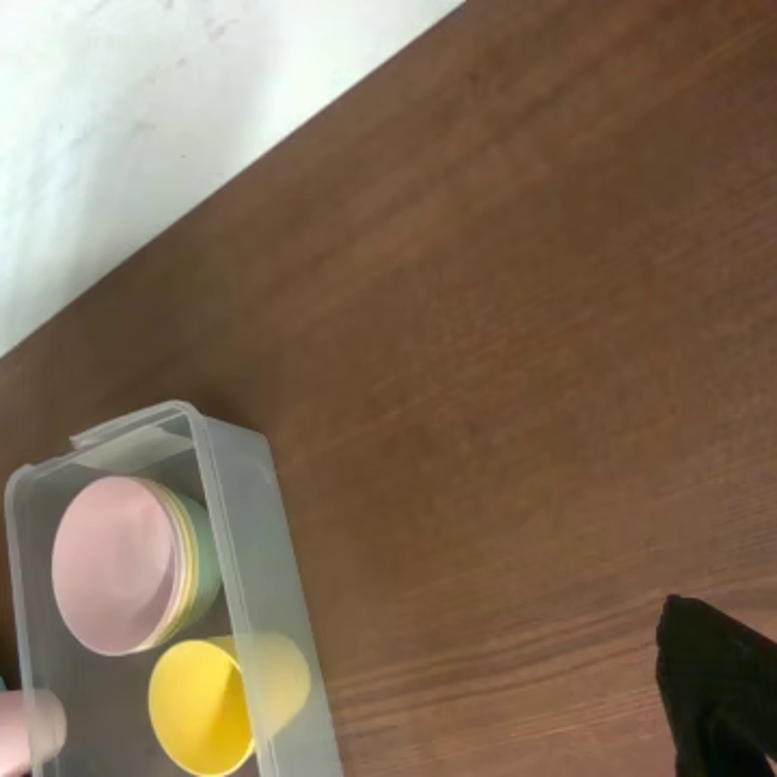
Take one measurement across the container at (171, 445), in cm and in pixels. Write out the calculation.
Actual size: about 20.3 cm
Opposite edges: (16, 618), (299, 583)
Size in pixels = sqrt((299 - 16)^2 + (618 - 583)^2) = 285 px
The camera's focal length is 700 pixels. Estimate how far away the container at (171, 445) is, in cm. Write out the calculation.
Distance from the camera = focal length * actual size / size in pixels = 700 * 20.3 / 285 = 49.9 cm
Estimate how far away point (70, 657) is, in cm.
50.6
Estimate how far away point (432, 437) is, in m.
0.448
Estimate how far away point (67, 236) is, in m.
0.576
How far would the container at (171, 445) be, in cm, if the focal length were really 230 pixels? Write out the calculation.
Distance from the camera = focal length * actual size / size in pixels = 230 * 20.3 / 285 = 16.4 cm
